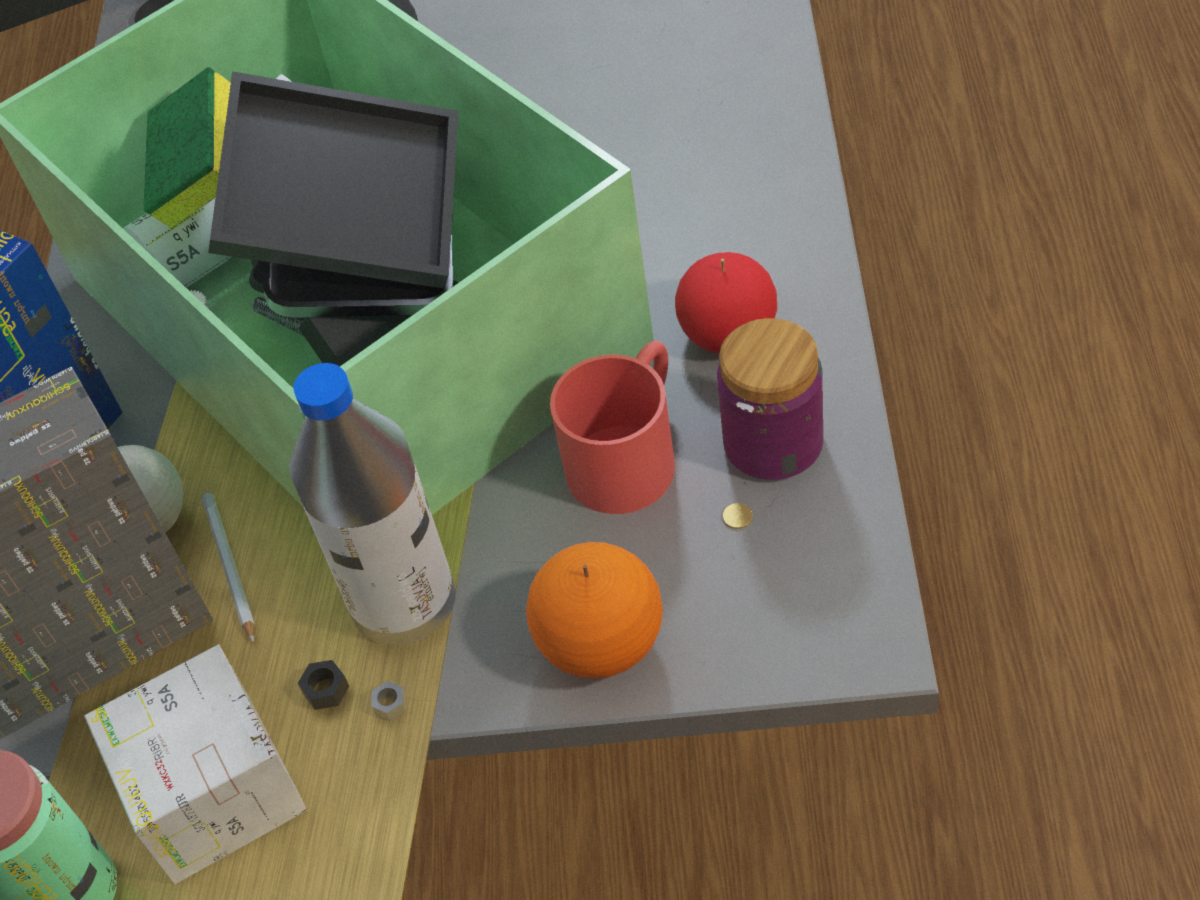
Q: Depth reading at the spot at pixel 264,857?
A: About 100.0 centimeters.
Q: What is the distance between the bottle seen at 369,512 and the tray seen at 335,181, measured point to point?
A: About 25.9 centimeters.
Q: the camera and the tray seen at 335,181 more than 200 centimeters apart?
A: No.
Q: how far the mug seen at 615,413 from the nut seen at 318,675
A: About 26.4 centimeters.
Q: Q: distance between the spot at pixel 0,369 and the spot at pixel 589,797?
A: About 91.0 centimeters.
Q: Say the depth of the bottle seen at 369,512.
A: About 96.8 centimeters.
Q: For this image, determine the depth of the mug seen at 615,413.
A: About 115.2 centimeters.
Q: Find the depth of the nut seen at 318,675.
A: About 106.4 centimeters.
